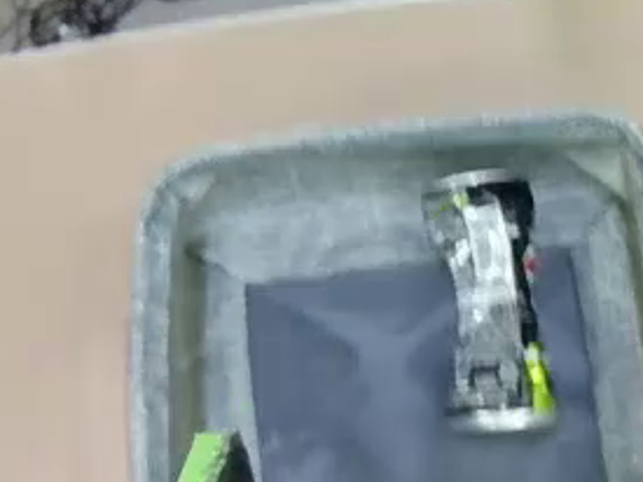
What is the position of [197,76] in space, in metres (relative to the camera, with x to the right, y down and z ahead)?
(-0.072, -0.093, 0.476)

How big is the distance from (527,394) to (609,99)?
178 mm

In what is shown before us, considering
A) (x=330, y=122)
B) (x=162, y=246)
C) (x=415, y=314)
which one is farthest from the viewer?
(x=330, y=122)

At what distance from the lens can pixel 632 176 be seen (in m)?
0.351

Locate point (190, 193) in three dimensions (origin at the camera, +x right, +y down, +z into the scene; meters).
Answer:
(-0.059, -0.021, 0.379)

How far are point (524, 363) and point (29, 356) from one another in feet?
0.847

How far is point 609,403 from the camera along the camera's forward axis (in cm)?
37.5

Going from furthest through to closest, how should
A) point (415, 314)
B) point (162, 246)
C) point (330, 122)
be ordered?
point (330, 122)
point (415, 314)
point (162, 246)

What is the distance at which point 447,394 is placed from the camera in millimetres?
393

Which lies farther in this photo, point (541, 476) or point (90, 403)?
point (90, 403)

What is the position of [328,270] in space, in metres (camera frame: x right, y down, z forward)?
(0.003, 0.014, 0.418)

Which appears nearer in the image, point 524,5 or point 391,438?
point 391,438

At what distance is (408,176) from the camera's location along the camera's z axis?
0.385 m

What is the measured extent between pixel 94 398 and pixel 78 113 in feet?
0.544

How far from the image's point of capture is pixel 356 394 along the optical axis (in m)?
0.400

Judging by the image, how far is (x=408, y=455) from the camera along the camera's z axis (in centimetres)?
38.8

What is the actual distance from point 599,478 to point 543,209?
5.14 inches

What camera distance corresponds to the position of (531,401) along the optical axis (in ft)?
1.152

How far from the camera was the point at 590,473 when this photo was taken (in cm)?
37.0

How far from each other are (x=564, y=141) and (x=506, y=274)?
6.5 cm

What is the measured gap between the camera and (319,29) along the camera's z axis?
0.473 meters

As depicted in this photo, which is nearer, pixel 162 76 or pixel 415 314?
pixel 415 314

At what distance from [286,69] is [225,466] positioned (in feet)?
1.191
